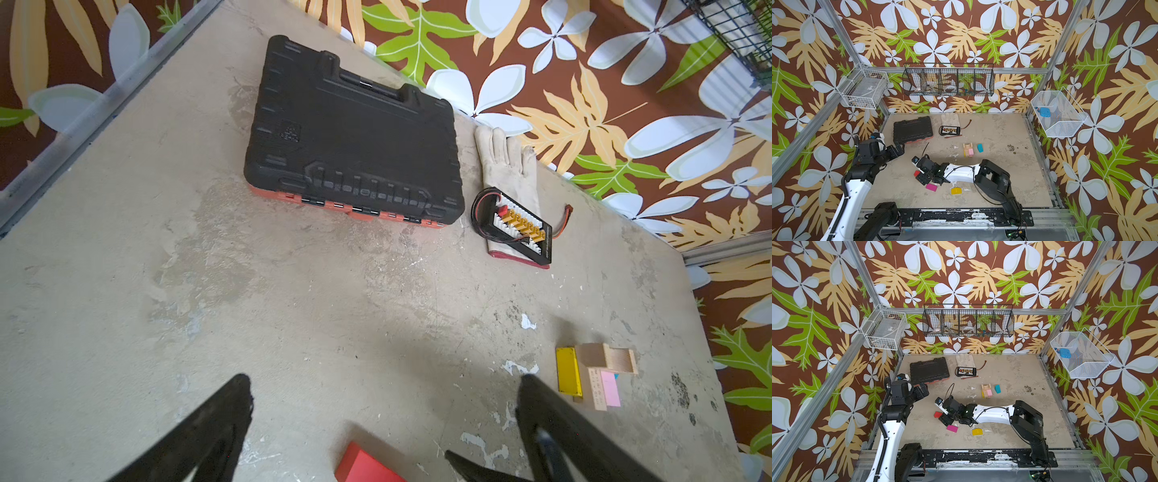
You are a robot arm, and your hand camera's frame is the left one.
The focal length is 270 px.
A straight line from the black tool case seen at x=354, y=137 to the connector board seen at x=519, y=226 would be 0.283 meters long.
The span of the black tool case seen at x=354, y=137 along its longest direction is 0.255 meters.
Given the glove seen at x=507, y=163 and the connector board seen at x=519, y=226, the farther one from the lens is the glove.
